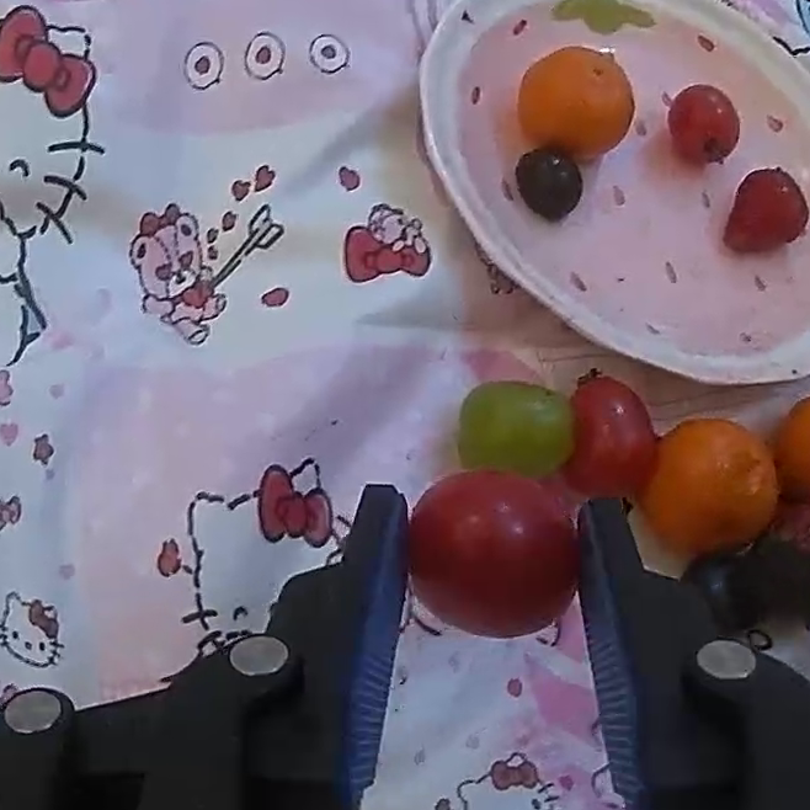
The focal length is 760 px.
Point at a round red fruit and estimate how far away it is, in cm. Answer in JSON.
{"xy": [494, 552], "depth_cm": 10.3}
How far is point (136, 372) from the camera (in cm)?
19.1
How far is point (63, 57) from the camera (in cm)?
21.3
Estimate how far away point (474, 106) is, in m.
0.272
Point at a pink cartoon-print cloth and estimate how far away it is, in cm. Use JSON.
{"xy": [49, 268], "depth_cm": 20.3}
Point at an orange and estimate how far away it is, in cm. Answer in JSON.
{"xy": [713, 490], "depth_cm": 20.6}
